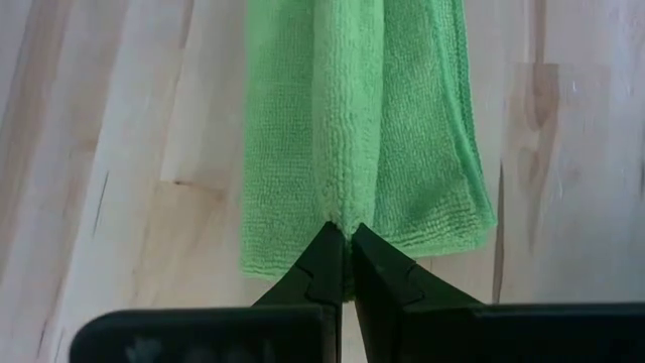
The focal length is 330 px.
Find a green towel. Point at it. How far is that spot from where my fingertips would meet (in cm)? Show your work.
Where the fingertips would meet: pixel (352, 236), depth ≈ 10.9 cm
Green towel: pixel (361, 155), depth ≈ 11.3 cm
Ahead = object depth − fingertip depth = 11.3 − 10.9 = 0.4 cm
Right of the fingertips ≈ 0.3 cm
Down from the fingertips ≈ -2.7 cm
Total distance = √(ahead² + right² + down²) = √(0.4² + 0.3² + (-2.7)²) = 2.7 cm
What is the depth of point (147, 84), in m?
0.196
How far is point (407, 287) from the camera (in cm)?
6.5
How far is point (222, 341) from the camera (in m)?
0.035
